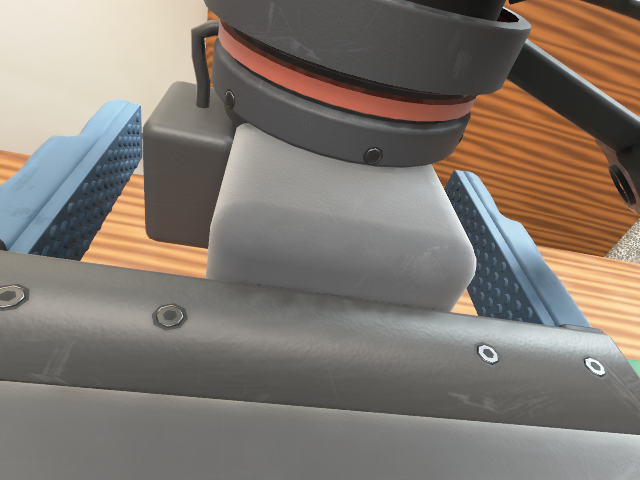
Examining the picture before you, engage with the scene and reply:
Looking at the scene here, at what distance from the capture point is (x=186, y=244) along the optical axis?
0.12 m

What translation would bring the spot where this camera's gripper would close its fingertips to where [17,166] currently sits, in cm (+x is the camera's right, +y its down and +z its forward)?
(-39.7, -7.0, 39.9)

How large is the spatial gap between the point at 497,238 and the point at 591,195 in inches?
32.98

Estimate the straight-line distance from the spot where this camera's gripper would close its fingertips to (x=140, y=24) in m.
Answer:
0.82

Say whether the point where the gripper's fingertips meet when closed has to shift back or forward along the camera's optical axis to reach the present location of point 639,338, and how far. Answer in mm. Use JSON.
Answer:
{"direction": "forward", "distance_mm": 441}

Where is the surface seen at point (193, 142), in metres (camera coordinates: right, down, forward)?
(-0.029, -0.023, 0.095)

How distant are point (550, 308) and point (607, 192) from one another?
87.0 centimetres

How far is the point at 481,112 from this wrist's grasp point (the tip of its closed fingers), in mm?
631

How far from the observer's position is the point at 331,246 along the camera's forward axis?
6.6 centimetres

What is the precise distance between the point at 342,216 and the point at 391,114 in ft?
0.08

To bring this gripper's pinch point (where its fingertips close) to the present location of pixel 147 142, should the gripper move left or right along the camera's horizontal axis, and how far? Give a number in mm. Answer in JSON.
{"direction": "left", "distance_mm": 33}

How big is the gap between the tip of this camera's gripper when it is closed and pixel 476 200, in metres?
0.06

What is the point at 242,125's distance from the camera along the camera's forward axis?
0.09 metres

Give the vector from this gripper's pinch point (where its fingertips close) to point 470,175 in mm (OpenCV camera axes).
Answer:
(61, 4, 1)

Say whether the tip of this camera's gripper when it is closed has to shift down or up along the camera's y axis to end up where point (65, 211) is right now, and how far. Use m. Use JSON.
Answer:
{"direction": "down", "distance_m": 0.022}

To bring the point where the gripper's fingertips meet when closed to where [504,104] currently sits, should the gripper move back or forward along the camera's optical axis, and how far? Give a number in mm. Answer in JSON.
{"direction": "forward", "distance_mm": 529}

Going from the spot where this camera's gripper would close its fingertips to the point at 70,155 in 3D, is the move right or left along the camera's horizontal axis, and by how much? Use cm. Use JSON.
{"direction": "left", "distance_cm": 5.5}

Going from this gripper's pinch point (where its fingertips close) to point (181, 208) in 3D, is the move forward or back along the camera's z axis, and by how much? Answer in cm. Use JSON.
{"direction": "back", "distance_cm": 4.3}

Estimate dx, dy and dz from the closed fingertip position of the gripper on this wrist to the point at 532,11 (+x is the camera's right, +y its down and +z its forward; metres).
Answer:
(0.312, -0.300, 0.442)

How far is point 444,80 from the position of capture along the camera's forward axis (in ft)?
0.23
